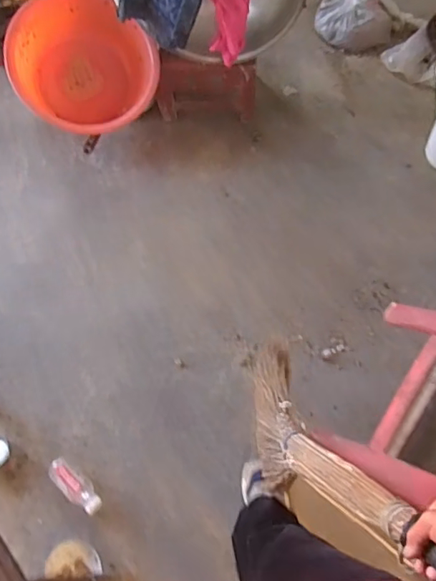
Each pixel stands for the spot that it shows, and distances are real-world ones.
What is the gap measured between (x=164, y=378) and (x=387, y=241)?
0.75 metres

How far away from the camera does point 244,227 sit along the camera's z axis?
5.147ft

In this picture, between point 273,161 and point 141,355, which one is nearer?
point 141,355

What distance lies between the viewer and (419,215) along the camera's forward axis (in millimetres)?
1536

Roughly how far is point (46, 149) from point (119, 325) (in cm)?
69.6

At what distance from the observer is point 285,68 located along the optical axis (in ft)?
5.97

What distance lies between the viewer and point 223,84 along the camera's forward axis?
5.183ft

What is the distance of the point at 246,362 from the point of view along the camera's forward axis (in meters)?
1.39

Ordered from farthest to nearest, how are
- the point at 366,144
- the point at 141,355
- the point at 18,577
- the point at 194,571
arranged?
the point at 366,144 → the point at 141,355 → the point at 194,571 → the point at 18,577

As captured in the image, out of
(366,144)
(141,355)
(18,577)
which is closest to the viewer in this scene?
(18,577)

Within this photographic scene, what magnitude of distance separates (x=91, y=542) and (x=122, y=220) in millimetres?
889

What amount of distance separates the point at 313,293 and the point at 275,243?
0.19 metres

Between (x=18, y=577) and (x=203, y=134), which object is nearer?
(x=18, y=577)

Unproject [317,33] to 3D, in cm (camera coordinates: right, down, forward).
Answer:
(37.4, -97.5, 191.2)

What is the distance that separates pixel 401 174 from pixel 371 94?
0.36 meters

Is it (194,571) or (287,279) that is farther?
(287,279)

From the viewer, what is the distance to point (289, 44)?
1.82 metres

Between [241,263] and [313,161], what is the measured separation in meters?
0.46

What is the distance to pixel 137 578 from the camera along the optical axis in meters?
1.20

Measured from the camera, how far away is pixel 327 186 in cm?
163.1

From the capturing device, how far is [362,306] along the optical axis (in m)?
1.45

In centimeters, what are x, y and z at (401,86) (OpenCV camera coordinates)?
(62.8, -70.4, 175.5)

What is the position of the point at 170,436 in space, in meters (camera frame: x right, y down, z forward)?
(-0.124, 0.370, 1.333)
